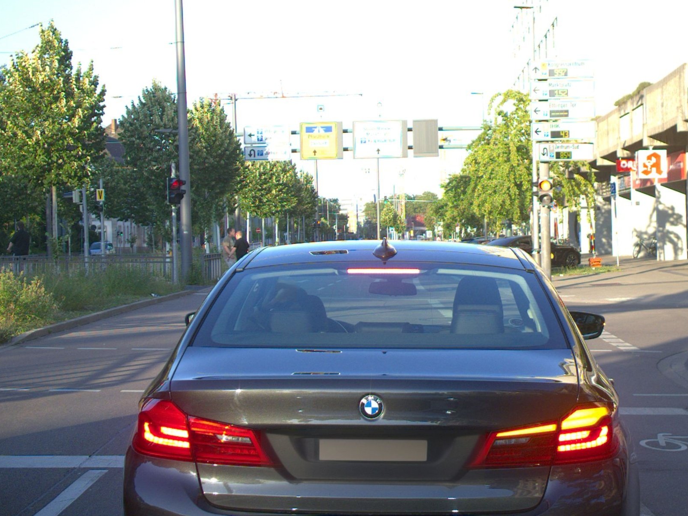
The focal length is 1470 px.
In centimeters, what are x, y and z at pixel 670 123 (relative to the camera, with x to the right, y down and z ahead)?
(1173, -482, 5283)

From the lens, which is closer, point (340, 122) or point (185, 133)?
point (185, 133)

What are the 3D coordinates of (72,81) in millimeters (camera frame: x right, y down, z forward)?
(-6326, -4079, 34327)

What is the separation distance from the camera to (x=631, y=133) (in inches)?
2463

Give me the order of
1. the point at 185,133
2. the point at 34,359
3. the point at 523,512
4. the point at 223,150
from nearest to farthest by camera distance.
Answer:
the point at 523,512 → the point at 34,359 → the point at 185,133 → the point at 223,150

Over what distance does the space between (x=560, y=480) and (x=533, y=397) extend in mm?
270

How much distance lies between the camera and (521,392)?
15.0ft

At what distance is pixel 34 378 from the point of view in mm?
15289

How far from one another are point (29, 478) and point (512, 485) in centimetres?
528

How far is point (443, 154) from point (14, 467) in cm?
6599

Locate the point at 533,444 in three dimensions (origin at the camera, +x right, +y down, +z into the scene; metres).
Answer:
(0.58, 0.57, 4.48)

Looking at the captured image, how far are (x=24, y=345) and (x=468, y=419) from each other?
15650 millimetres

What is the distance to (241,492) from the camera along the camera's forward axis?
4.61 metres

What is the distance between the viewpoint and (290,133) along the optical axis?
247 ft

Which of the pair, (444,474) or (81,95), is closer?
(444,474)

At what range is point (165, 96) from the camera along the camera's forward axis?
52.1 meters

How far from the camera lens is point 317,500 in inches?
178

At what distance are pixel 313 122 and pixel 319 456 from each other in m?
70.6

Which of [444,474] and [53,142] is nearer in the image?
[444,474]

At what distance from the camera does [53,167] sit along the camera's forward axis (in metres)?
35.4

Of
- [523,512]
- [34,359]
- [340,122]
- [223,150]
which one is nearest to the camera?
[523,512]

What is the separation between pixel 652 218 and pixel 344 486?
66.4 meters

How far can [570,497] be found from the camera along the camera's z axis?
452 centimetres
